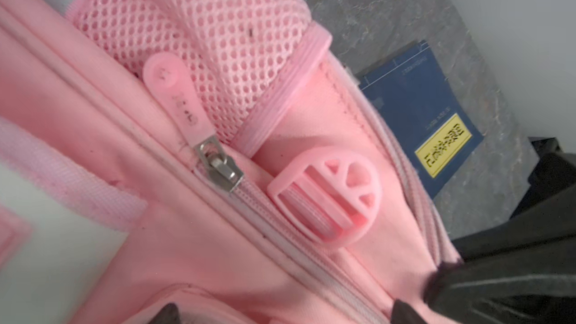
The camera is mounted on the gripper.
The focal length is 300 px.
An instruction says 'move ___ from the blue book to reach the metal zip slider' in the camera's view. Which word would make it wrong, right or left?
Right

Which side of the metal zip slider, left or right in the camera view, faces away from the blue book?
Left

Zoomed in at the top of this image and scrolling down, which of the blue book or the metal zip slider comes into view first?
The blue book

Cropping away the upper part of the picture bit by bit, which of the metal zip slider or the blue book is the last to remain?
The metal zip slider

